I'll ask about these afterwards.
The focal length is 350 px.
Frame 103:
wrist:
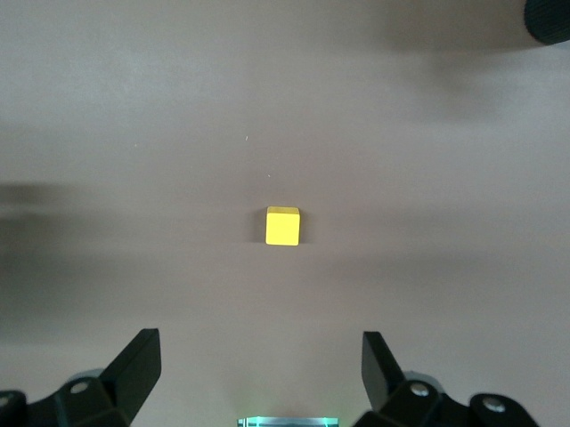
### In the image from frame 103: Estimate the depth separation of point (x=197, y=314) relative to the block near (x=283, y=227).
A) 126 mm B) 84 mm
B)

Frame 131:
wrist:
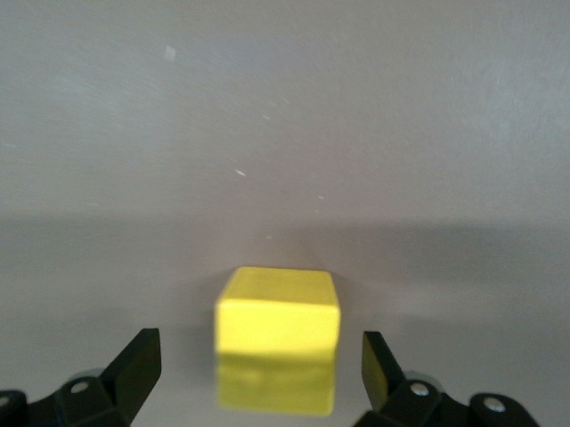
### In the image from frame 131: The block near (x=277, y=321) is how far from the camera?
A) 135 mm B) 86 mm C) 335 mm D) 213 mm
A)

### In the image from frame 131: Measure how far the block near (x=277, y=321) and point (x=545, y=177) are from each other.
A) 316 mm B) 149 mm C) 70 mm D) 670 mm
B)

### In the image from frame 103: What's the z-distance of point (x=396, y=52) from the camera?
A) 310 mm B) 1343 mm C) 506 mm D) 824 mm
C)

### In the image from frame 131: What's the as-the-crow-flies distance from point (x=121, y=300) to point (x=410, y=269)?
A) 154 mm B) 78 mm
A)

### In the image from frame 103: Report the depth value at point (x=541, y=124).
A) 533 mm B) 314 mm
A)

